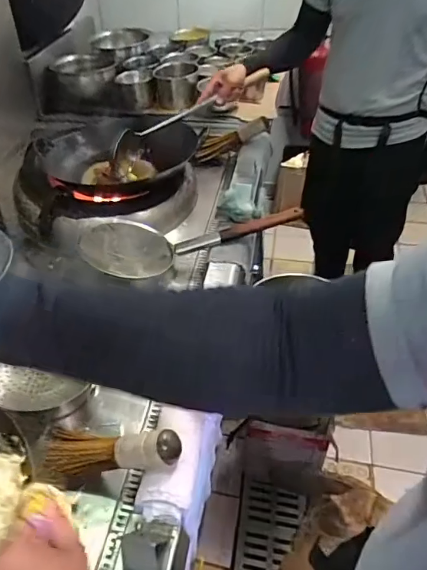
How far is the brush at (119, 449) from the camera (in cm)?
70.6
